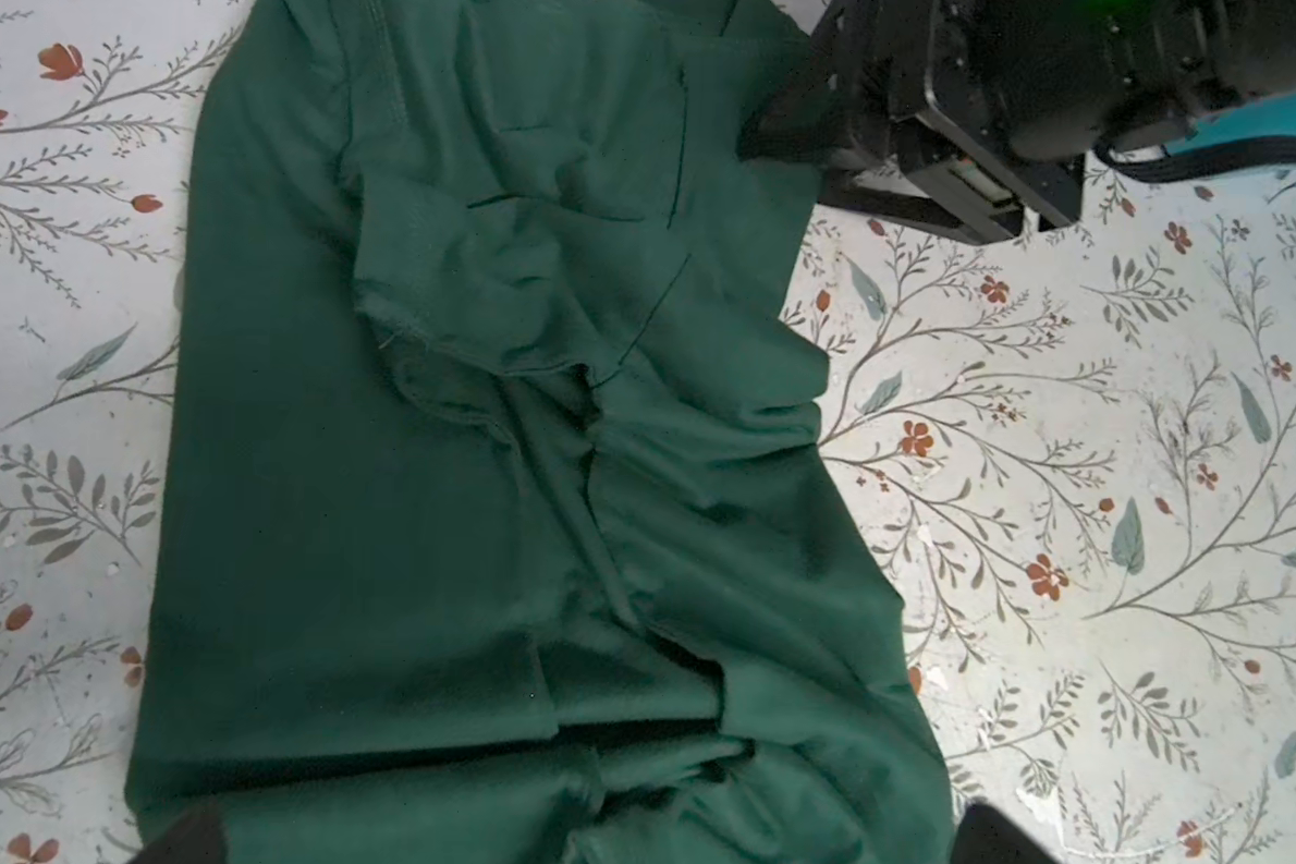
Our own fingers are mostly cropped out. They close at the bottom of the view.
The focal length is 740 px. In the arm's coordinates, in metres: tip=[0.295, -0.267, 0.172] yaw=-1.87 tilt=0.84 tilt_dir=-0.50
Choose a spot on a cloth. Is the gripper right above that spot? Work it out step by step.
Cloth: pixel (529, 701)
Spot straight below the gripper: (482, 783)
Error right in the image ≈ 0.013 m
Error up in the image ≈ 0.021 m
Image right, in the arm's axes = (cos(yaw), sin(yaw)) = (cos(-1.87), sin(-1.87)) = (-0.295, -0.956)
Image up, in the arm's axes = (-sin(yaw), cos(yaw)) = (0.956, -0.295)
Move = error right · image right + error up · image up = 0.013 · (-0.295, -0.956) + 0.021 · (0.956, -0.295) = (0.016, -0.019) m
Target = tip + move = (0.295, -0.267) + (0.016, -0.019) = (0.311, -0.286) m
Length of the move = √(0.016² + (-0.019)²) = 0.025 m
Lined up (within 0.02 m)? 0.025 ≥ 0.02, so no
